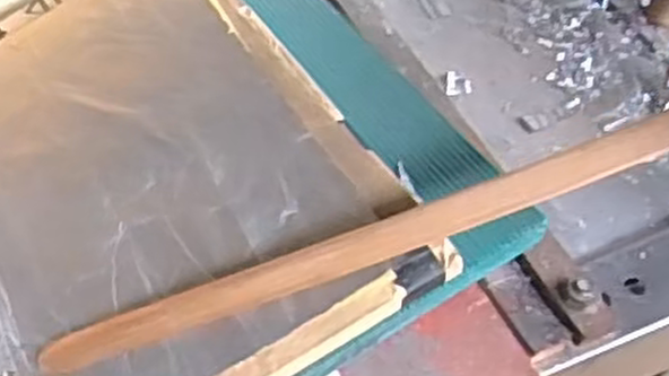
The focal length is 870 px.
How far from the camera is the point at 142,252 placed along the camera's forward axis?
0.32 metres

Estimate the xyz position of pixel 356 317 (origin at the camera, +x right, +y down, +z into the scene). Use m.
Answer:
(0.007, 0.045, 0.300)

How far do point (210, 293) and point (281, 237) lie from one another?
1.40 inches

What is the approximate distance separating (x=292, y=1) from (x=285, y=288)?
155 mm

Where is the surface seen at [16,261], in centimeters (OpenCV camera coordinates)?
(-12.3, 2.8, 32.1)

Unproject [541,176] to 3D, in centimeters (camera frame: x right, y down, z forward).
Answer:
(6.6, -0.3, 30.0)

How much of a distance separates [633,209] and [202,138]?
22.2 cm

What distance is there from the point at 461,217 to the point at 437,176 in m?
0.04

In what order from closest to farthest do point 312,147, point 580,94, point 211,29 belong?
point 312,147, point 211,29, point 580,94

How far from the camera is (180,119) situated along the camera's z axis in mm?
351

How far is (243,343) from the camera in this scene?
0.30 metres

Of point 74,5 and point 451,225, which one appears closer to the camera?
point 451,225

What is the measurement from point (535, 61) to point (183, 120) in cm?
23.2

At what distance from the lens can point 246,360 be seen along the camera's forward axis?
0.30m

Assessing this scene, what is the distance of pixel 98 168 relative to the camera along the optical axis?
34.3 cm

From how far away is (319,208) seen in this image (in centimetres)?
32.2

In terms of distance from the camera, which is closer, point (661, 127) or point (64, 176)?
point (661, 127)

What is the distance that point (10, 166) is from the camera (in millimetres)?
349

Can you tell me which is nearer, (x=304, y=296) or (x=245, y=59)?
(x=304, y=296)

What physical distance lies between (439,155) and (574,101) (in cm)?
16.6

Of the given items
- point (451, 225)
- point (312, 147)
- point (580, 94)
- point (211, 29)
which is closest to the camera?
point (451, 225)

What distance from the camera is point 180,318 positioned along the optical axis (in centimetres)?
29.8

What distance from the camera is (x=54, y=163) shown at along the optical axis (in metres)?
0.35
